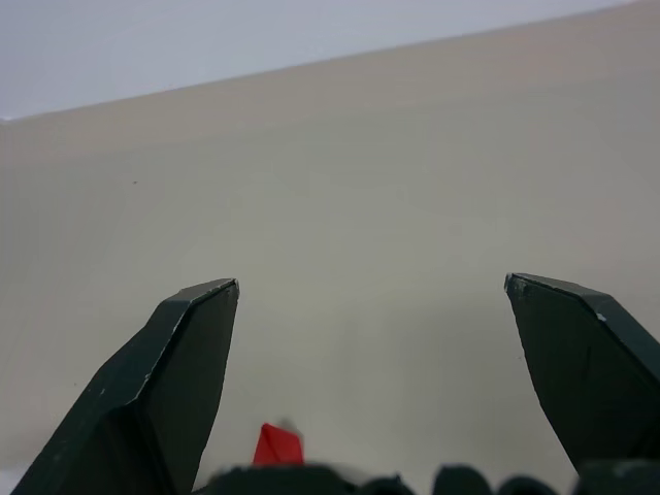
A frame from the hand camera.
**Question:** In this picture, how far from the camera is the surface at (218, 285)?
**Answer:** Approx. 93 mm.

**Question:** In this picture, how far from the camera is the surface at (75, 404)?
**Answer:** Approx. 58 mm.

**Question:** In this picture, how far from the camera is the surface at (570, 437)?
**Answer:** Approx. 77 mm.

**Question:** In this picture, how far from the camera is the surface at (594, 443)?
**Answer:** Approx. 71 mm.

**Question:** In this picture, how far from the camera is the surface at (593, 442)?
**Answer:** Approx. 71 mm.

